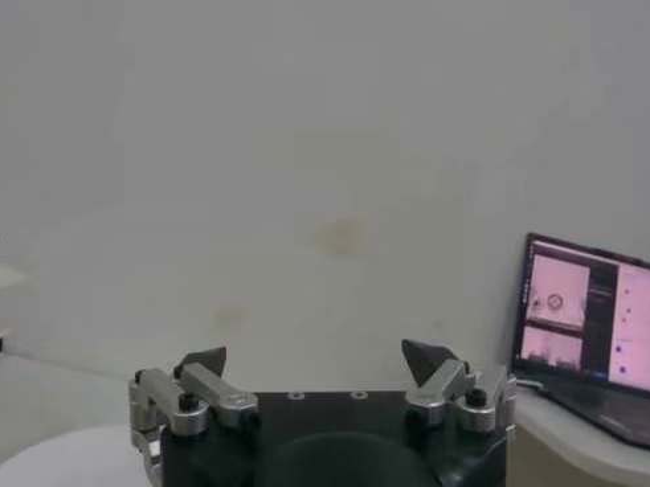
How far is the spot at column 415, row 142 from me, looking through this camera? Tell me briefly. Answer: Close to 77.6 centimetres.
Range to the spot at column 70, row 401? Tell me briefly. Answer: 58.2 centimetres or so.
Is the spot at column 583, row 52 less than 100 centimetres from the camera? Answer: yes
